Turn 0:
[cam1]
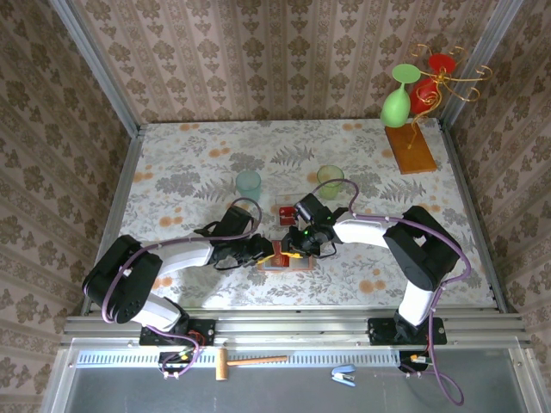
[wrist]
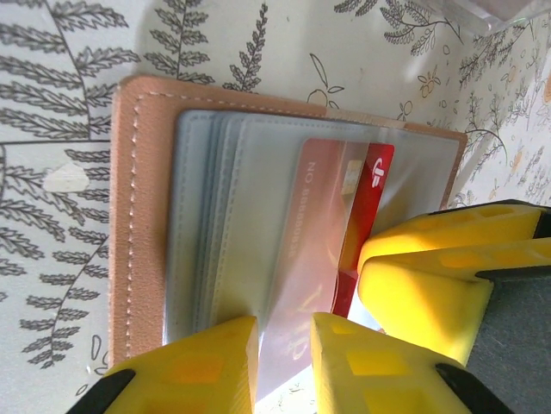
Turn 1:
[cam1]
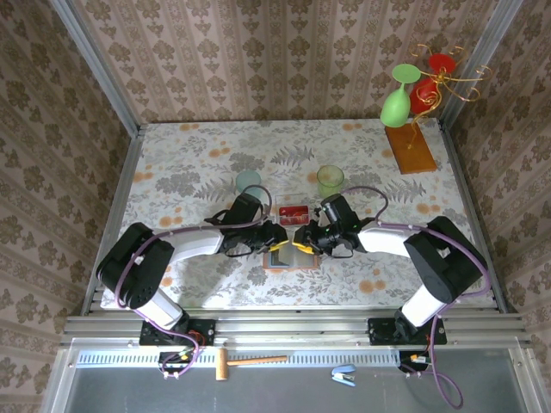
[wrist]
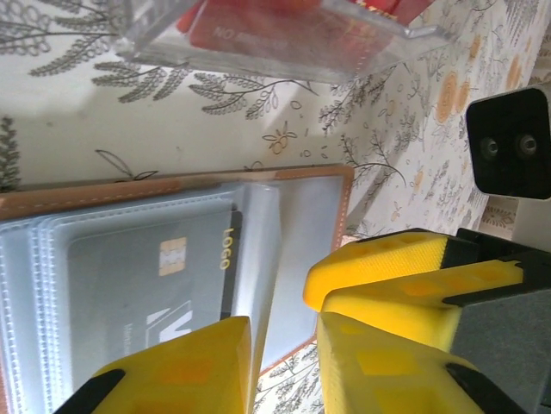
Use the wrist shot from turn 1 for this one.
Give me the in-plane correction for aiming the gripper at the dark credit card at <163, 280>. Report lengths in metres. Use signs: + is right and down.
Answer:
(-0.036, -0.009)
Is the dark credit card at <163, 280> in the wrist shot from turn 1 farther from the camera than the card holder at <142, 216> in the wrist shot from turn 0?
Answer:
yes
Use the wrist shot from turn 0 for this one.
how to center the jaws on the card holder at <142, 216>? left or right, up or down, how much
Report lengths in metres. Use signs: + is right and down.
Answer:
(-0.030, -0.040)
